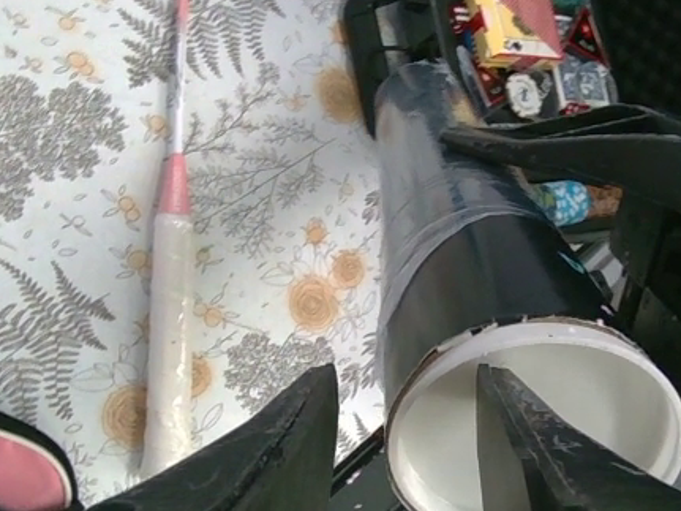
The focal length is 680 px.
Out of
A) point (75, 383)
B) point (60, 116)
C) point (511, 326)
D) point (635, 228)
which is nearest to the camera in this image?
point (511, 326)

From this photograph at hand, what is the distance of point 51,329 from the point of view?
0.420 m

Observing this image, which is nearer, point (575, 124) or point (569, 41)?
point (575, 124)

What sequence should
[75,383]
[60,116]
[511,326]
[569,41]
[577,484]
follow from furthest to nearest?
[569,41] > [60,116] > [75,383] > [511,326] > [577,484]

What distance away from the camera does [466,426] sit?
0.155 meters

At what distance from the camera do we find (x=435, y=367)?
0.475 feet

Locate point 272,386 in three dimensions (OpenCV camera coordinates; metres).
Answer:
(-0.046, 0.093, 0.482)

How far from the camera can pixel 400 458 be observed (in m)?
0.155

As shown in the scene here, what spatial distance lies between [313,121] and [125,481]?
11.51 inches

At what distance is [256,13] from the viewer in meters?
0.535

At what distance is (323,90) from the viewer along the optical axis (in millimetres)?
553

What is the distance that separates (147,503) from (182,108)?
43.9 centimetres

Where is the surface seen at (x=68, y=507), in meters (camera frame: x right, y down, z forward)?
(-0.145, 0.136, 0.375)

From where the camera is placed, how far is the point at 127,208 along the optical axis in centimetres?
45.7

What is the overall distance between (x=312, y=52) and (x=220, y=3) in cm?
7.7

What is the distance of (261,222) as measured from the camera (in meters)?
0.503

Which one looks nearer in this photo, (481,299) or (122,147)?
(481,299)

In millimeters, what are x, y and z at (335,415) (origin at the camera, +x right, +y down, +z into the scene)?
(-1, 33, 138)

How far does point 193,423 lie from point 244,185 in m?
0.169

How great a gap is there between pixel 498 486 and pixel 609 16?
670mm

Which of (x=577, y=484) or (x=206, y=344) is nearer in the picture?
(x=577, y=484)

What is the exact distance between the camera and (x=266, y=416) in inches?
4.22

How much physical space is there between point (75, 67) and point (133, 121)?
0.046m
